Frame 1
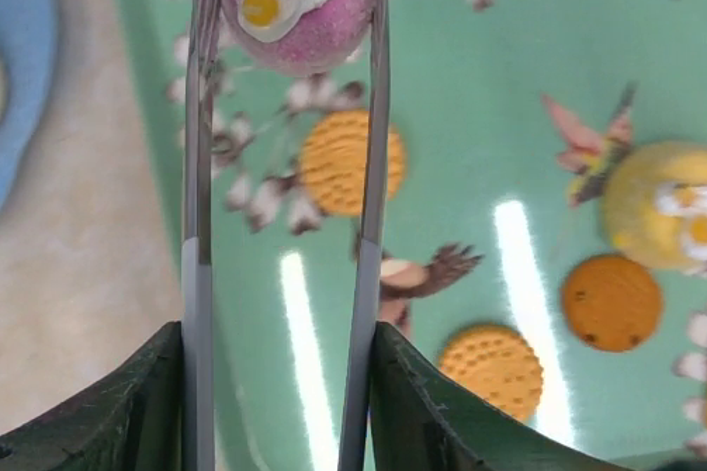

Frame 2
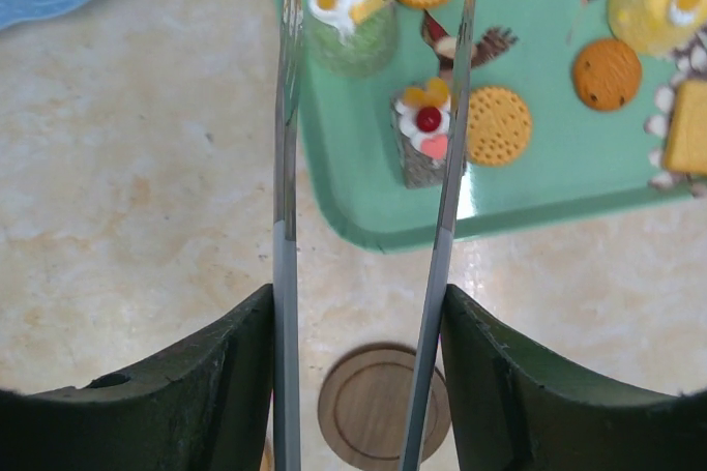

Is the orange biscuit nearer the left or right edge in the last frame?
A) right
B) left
A) right

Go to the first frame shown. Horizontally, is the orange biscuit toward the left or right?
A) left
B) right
B) right

